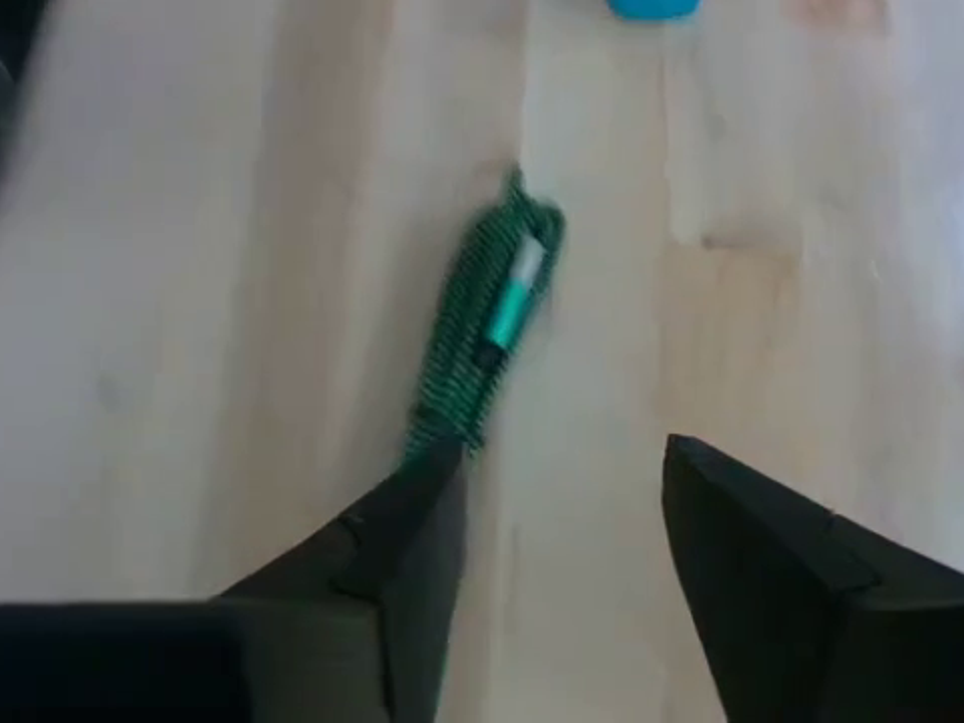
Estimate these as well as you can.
[request] Relative move from jaws to the green strip near 485,330?
[reply] 1.7 cm to the left, 0.6 cm up, 5.7 cm forward
